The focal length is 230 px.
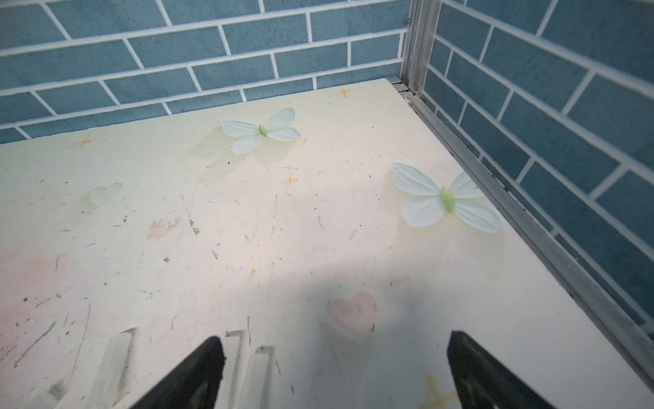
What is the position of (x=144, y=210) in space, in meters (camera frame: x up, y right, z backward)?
(0.002, -0.193, -0.241)

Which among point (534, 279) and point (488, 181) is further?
point (488, 181)

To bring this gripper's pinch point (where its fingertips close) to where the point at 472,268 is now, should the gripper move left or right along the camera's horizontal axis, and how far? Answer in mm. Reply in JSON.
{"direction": "right", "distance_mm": 114}

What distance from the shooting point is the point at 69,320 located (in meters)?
0.176

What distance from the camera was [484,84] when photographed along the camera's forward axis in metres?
0.294

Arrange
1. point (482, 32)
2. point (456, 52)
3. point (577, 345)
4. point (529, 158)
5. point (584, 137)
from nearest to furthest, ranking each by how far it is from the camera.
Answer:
1. point (577, 345)
2. point (584, 137)
3. point (529, 158)
4. point (482, 32)
5. point (456, 52)

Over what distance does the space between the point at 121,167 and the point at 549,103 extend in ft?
1.585

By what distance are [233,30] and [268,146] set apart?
16.9 cm

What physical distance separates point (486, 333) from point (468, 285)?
0.104ft

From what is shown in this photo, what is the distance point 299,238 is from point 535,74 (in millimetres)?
279

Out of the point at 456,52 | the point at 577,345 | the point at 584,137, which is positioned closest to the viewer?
the point at 577,345

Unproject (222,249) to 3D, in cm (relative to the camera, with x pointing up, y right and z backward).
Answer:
(-3.2, -9.6, -20.7)

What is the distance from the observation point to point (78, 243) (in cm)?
22.0

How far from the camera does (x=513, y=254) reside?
0.620 feet

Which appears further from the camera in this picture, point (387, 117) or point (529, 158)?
point (387, 117)

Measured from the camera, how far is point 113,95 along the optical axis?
344 millimetres

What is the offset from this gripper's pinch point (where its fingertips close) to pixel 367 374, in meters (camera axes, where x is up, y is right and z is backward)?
(-0.045, 0.023, -0.050)

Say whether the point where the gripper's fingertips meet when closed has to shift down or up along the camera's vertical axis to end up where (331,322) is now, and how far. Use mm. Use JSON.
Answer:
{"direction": "down", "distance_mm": 23}

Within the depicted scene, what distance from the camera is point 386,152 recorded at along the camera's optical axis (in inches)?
10.83

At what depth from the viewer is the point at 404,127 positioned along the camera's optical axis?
0.304m

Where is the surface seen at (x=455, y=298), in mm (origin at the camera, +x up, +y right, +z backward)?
(-59, 93, -170)

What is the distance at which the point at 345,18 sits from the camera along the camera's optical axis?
0.339 metres

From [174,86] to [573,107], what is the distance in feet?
1.593

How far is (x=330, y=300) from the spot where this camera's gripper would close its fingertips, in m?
0.080

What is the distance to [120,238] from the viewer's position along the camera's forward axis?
22.0 centimetres

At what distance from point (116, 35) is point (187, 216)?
26.7 cm

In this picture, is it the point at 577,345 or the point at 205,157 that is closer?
the point at 577,345
